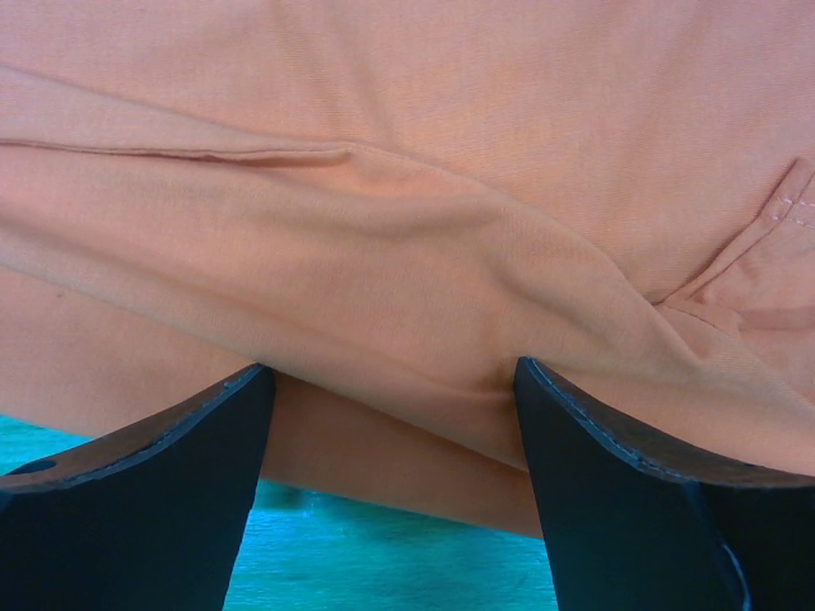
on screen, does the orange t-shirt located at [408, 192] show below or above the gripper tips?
above
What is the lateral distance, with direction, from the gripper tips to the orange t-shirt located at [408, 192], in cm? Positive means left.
-0.5
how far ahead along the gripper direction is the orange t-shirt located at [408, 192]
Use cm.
3.9
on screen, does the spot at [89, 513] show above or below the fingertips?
below
